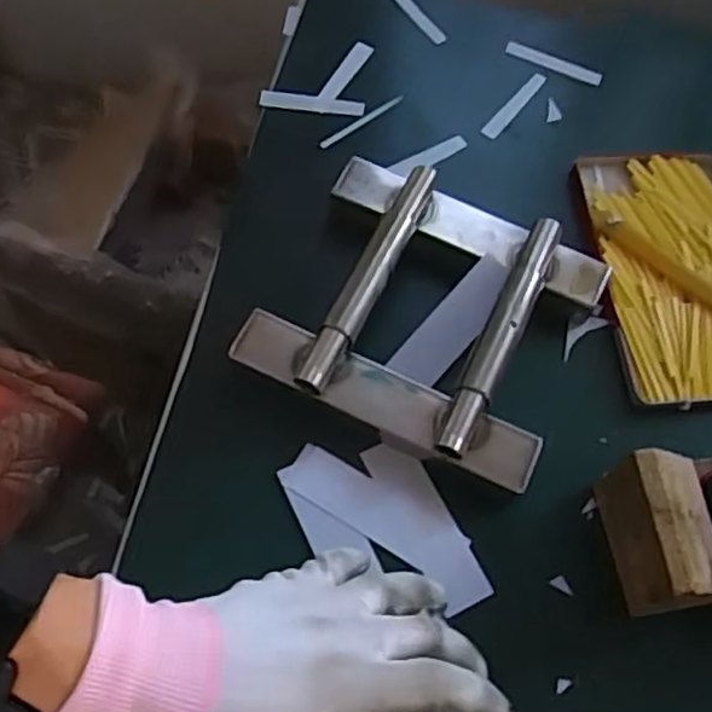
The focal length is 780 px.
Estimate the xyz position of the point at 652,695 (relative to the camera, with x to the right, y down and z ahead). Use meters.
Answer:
(0.165, 0.189, 0.434)

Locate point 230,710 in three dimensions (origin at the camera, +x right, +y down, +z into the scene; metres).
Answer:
(-0.044, 0.123, 0.270)

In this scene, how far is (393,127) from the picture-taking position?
23.55 inches

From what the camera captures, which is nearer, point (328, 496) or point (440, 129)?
point (328, 496)

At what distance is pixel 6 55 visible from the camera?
1.420 m

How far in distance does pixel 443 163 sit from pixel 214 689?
0.426 meters

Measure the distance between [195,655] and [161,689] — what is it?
0.054 feet

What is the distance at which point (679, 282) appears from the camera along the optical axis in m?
0.540

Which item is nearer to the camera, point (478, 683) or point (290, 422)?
point (478, 683)

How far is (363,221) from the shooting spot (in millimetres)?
538

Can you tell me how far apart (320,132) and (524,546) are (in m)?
0.337

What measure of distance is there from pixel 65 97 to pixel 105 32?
13.9 cm

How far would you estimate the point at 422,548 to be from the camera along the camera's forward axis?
1.512 feet

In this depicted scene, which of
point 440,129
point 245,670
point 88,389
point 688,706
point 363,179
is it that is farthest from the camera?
point 88,389

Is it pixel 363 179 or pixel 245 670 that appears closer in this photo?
pixel 245 670

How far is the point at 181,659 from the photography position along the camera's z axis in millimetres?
278

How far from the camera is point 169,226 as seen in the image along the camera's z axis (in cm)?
117.6

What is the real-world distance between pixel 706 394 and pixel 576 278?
0.114 meters

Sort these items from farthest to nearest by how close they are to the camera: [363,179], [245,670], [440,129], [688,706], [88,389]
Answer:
1. [88,389]
2. [440,129]
3. [363,179]
4. [688,706]
5. [245,670]

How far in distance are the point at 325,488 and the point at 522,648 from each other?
145 mm

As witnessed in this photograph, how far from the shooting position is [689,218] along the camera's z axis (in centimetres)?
56.6

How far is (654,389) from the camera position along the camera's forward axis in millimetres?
507

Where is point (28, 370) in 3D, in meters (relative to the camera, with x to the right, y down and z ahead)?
(-0.306, 0.014, 0.728)
